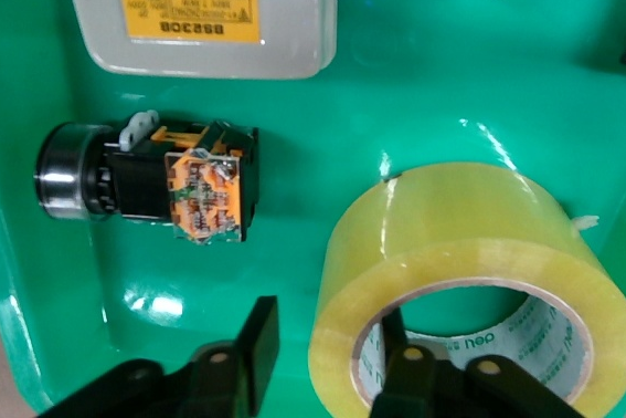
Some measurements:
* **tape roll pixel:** <483, 274>
